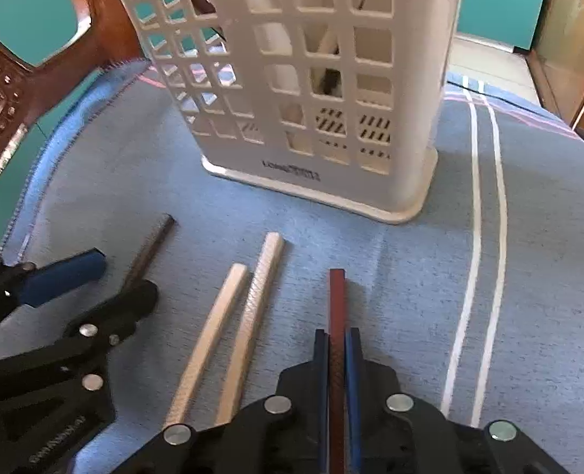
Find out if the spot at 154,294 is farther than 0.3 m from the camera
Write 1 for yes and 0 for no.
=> 0
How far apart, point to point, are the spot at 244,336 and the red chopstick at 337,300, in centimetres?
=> around 4.2 cm
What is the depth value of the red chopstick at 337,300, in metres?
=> around 0.135 m
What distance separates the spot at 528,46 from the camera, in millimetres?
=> around 943 mm
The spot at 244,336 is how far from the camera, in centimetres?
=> around 13.4 cm
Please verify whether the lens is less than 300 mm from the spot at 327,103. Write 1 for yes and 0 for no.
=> 1
